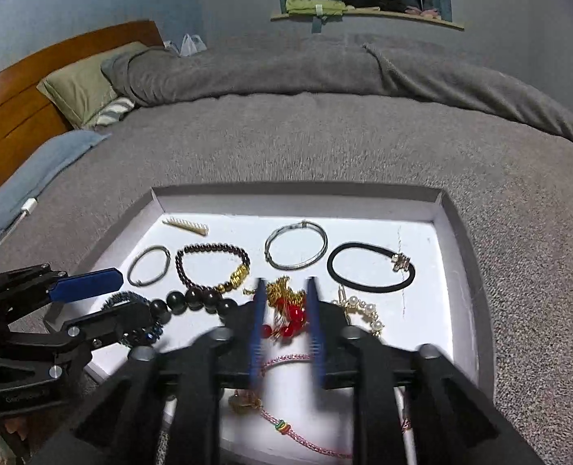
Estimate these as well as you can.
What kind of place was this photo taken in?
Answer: It looks like a bedroom, with a bed covered by a grey blanket.
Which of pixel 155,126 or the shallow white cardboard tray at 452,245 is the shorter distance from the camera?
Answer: shallow white cardboard tray at 452,245
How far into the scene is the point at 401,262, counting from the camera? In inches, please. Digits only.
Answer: 6.4
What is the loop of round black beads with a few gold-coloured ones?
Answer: It is a beaded bracelet.
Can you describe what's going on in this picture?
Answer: A black gripper reaches over a shallow white tray holding bracelets and other small jewellery, set on a grey-covered bed.
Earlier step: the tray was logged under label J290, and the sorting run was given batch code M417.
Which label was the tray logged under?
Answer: Label J290
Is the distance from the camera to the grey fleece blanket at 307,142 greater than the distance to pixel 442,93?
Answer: no
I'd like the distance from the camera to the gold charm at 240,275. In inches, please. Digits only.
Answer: 7.1
